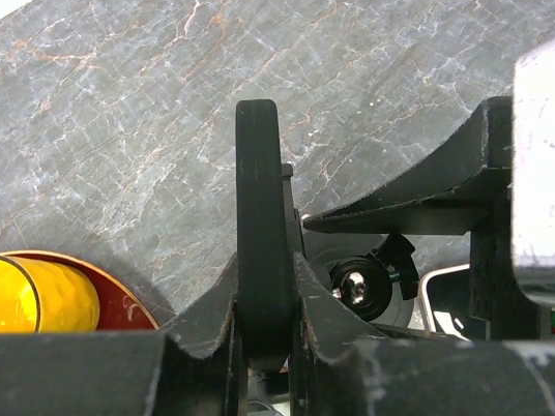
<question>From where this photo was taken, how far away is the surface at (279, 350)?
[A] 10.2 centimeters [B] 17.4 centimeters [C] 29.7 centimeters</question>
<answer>[A] 10.2 centimeters</answer>
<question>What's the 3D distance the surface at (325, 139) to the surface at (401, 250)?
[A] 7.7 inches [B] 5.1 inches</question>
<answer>[A] 7.7 inches</answer>
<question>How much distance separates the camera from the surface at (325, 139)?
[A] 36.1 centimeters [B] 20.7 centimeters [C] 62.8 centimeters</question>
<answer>[A] 36.1 centimeters</answer>
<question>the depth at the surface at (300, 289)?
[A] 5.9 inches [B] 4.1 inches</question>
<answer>[B] 4.1 inches</answer>
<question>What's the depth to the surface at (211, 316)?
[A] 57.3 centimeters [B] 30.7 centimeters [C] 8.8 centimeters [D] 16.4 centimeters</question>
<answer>[C] 8.8 centimeters</answer>
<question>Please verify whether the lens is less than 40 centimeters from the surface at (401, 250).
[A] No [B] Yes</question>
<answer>[B] Yes</answer>
